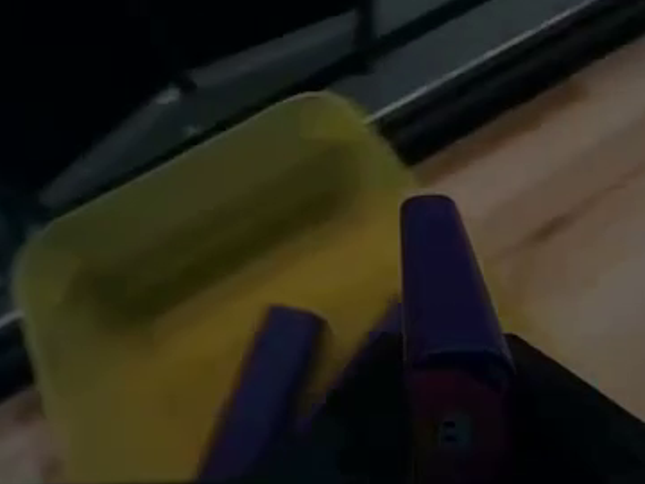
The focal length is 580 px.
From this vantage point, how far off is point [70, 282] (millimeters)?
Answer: Estimated at 227 mm.
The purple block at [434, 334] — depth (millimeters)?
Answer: Around 81 mm.
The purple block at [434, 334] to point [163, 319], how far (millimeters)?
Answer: It's about 198 mm.
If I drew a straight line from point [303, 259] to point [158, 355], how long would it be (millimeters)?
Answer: I get 72 mm.
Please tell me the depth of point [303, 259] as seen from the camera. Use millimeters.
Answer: About 262 mm.
